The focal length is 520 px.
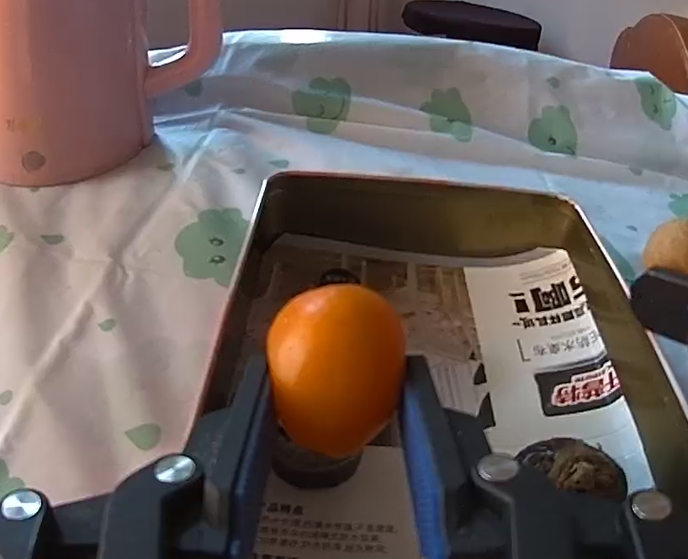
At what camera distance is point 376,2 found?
212.5 cm

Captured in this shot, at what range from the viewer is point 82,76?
0.279 metres

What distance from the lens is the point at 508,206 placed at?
0.238 m

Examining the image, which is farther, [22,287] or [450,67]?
[450,67]

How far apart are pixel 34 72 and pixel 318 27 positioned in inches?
79.15

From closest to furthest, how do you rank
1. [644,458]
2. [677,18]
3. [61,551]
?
[61,551] → [644,458] → [677,18]

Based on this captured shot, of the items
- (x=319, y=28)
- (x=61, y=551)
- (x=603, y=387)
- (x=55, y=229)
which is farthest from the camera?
(x=319, y=28)

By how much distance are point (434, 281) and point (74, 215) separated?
208 millimetres

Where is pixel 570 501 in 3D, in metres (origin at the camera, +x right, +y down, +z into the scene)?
(0.039, 0.039, 0.076)

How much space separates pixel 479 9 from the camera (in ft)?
6.637

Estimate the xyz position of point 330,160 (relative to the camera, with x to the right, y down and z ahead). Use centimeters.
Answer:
(-0.9, -7.8, 33.1)

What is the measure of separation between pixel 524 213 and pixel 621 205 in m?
0.143

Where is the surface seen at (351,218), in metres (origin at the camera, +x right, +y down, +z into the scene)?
(0.004, -0.030, 0.247)

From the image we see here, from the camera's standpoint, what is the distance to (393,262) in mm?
254

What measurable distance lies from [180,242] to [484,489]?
21.8cm

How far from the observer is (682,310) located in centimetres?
11.3

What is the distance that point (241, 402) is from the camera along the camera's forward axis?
0.099 meters

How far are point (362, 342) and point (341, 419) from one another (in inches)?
0.66

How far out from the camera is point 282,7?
5.715 ft

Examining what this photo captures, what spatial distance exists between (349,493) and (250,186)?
0.658 feet

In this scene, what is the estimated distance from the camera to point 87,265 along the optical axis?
237mm

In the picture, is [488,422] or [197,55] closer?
[488,422]

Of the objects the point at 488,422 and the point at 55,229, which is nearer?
the point at 488,422
